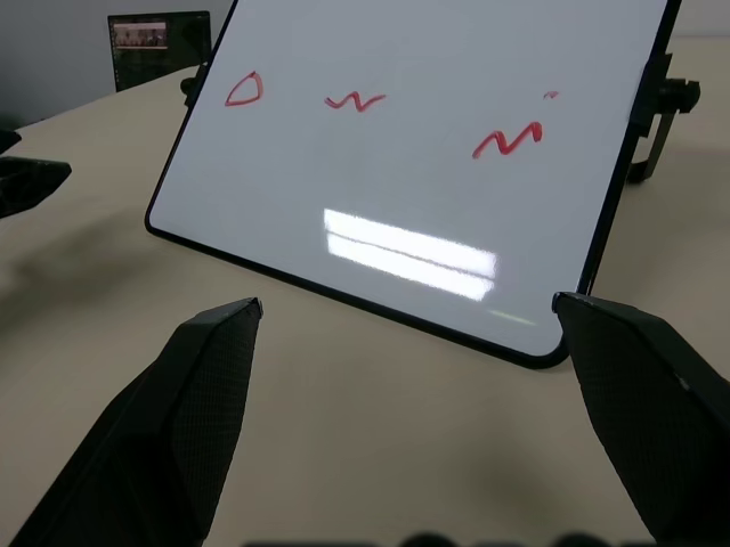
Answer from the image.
Question: How far do you reckon the surface at (672, 24) is from the surface at (536, 64)? [metres] A rough figure will do. Digits only.
Answer: 0.06

Question: At what distance from the camera does the surface at (276, 130) appear? [metres] A rough figure will do. Digits only.
Answer: 0.28

Question: which one closer to camera, the surface at (672, 24) or the surface at (708, 245)?
Answer: surface at (672, 24)

Question: how far apart the surface at (708, 245) and the surface at (503, 131)
[metres] A rough figure will do. Digits only.
Answer: 0.13

Question: Would you say the surface at (545, 154) lies more than 0.09 m from where the camera is?
Answer: Yes.

